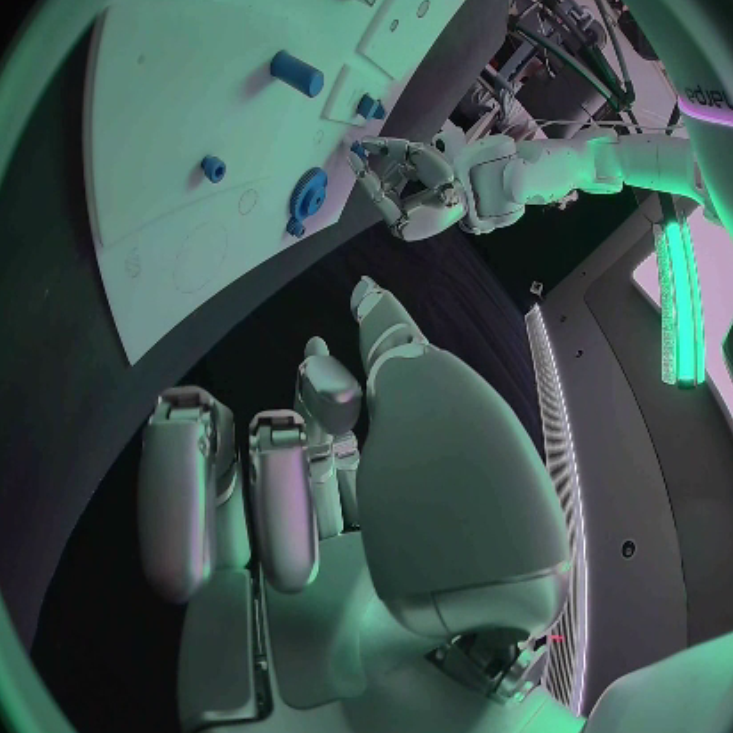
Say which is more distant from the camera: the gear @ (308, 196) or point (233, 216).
Between point (233, 216) and the gear @ (308, 196), the one that lies farther from the camera is the gear @ (308, 196).
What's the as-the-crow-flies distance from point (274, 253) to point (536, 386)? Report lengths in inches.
Going straight from point (274, 253) to point (536, 386) covers 111.8 inches.
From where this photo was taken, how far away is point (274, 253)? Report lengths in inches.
The distance from the camera to point (274, 253) is 12.3 inches.
